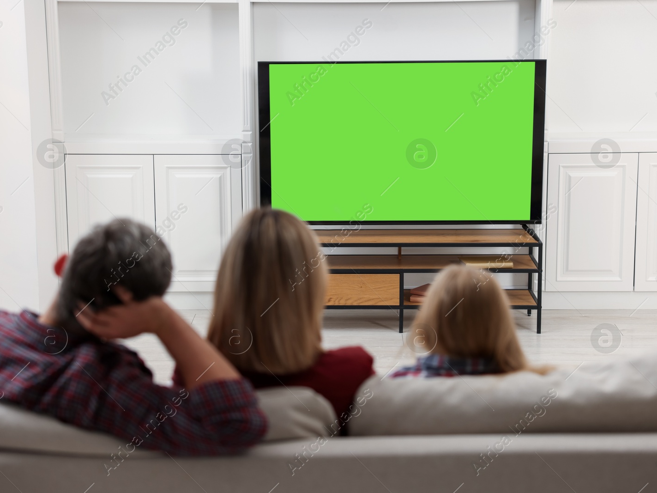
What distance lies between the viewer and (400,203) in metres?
3.57

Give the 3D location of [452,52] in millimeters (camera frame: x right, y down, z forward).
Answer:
(739, -1158, 3673)

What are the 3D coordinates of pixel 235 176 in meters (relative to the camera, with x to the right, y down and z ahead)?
(-0.56, -0.42, 3.72)

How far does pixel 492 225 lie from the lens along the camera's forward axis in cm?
379

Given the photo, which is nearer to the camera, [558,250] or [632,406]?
[632,406]

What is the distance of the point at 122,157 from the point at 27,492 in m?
3.04

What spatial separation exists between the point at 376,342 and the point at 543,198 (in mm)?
1379

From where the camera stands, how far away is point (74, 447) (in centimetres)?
84

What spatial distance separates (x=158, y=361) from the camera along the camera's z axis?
116 inches

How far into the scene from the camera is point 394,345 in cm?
316

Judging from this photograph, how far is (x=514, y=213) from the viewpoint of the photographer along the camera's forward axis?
3.56 metres

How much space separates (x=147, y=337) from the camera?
335 centimetres

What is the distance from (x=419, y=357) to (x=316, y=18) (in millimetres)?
2967

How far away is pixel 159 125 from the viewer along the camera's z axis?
3.78 meters

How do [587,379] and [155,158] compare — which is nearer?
[587,379]

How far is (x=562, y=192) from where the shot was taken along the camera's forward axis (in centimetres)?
365

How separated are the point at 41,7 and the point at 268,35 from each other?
50.1 inches

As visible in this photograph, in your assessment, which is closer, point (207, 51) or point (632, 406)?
point (632, 406)

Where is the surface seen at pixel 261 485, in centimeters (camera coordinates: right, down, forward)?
(-9, 33, 85)

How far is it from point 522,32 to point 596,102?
0.61 meters

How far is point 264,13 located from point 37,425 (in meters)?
3.25
